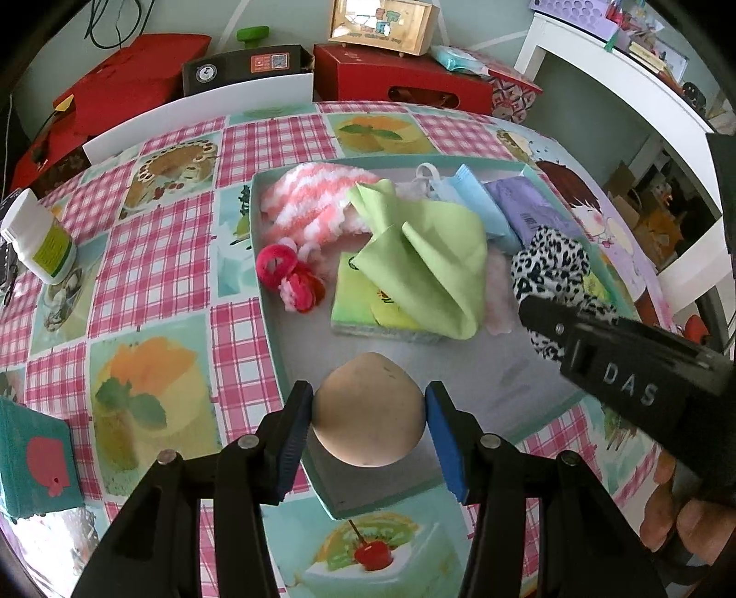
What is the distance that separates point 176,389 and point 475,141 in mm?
410

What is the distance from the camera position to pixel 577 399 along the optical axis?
0.459 ft

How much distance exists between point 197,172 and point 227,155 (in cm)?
3.7

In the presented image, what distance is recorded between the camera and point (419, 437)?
10.8 cm

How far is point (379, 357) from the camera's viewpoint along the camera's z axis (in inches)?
4.66

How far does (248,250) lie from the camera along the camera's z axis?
7.27 inches

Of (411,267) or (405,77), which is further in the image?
(405,77)

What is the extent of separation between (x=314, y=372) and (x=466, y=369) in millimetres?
91

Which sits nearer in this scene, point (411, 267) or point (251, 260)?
point (411, 267)

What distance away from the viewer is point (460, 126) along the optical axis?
311 mm

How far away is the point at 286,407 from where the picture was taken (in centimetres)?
9.6

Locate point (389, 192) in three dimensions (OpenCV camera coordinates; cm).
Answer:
(1.2, -6.8, 14.4)

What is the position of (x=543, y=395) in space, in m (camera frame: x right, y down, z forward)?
(0.122, 0.054, 0.163)

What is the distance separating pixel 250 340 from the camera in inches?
6.22

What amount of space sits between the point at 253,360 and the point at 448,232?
0.132 metres

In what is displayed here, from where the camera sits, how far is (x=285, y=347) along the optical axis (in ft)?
0.514

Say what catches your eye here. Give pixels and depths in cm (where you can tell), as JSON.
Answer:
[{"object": "teal-rimmed tray", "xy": [272, 322]}, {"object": "teal block", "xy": [34, 460]}, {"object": "wooden case", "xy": [381, 20]}, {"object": "green cloth", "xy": [427, 257], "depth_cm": 13.1}, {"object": "white shelf", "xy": [620, 77]}, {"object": "red hair tie", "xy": [289, 275]}]
